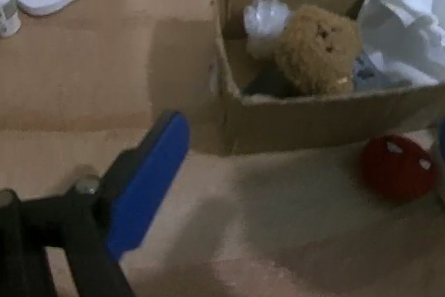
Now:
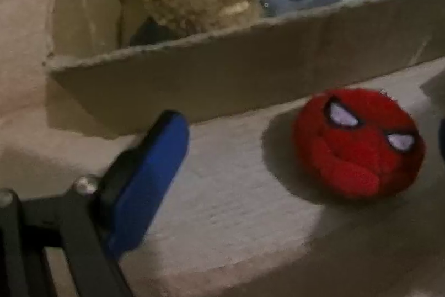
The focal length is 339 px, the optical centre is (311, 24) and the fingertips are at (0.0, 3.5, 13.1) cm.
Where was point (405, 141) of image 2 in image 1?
[427, 164]
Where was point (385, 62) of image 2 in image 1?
[415, 121]
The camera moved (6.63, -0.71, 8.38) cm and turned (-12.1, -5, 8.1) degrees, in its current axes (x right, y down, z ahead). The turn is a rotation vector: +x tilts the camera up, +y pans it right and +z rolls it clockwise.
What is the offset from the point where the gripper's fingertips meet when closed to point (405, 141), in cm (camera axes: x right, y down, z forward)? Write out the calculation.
Same point in image 1: (427, 164)
Lens distortion: too large to triangulate
Depth ≈ 11.6 cm
Right of the camera ≈ 3.5 cm
Down from the camera ≈ 4.3 cm
Offset = (right, down, depth) - fingertips = (3.5, 4.3, 11.6) - (0.0, 3.5, 13.1) = (3.5, 0.8, -1.5) cm
Would the fingertips close on that exact spot? maybe
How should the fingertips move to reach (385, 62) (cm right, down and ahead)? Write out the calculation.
Same point in image 1: (415, 121)
Lens distortion: too large to triangulate
Depth ≈ 14.4 cm
Right of the camera = (x - centre x) × depth / focal length = (385 - 311) × 14.4 / 339 = 3.1 cm
Down from the camera = (y - centre y) × depth / focal length = (62 - 24) × 14.4 / 339 = 1.6 cm
Offset = (right, down, depth) - fingertips = (3.1, 1.6, 14.4) - (0.0, 3.5, 13.1) = (3.1, -1.9, 1.3) cm
Would the fingertips close on that exact spot? no
